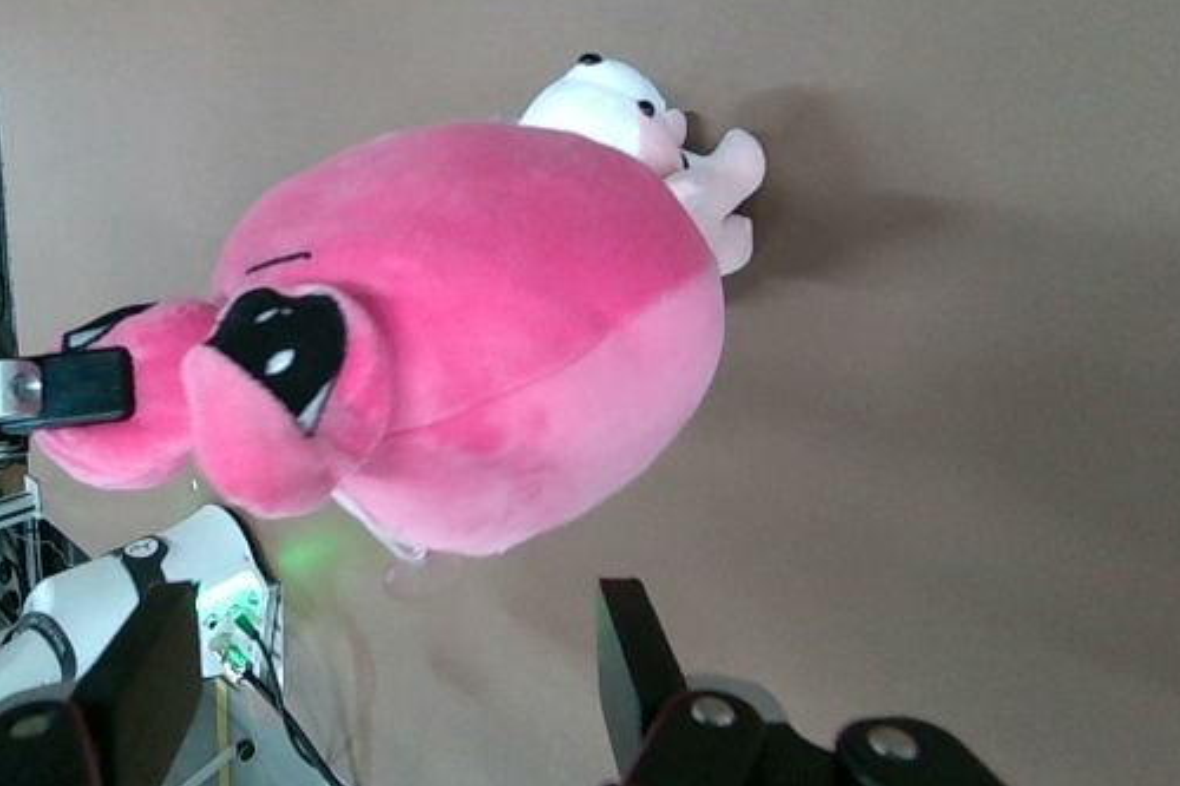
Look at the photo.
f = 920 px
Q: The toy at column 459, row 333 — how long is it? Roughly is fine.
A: 7 inches
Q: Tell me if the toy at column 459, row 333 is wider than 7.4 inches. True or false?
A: false
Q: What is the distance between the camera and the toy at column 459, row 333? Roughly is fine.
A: 9 inches
